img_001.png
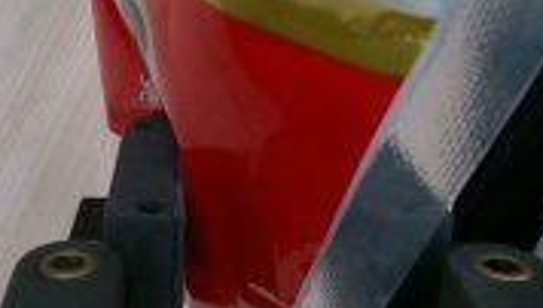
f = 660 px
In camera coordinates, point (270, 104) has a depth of 8 cm.
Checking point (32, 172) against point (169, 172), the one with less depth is point (169, 172).
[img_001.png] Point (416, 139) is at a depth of 7 cm.
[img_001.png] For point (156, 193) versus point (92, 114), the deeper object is point (92, 114).
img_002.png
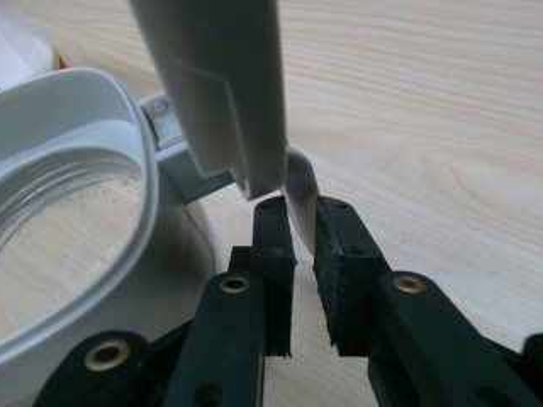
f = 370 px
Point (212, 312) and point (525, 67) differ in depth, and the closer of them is point (212, 312).
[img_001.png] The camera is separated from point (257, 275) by 9 cm.
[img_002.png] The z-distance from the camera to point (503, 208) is 17 cm.
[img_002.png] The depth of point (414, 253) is 16 cm.
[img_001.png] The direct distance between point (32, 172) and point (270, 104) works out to 14 cm.
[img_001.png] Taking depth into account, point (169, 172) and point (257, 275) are 2 cm apart.
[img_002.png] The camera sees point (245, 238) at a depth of 18 cm.
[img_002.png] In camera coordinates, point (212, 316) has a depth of 6 cm.
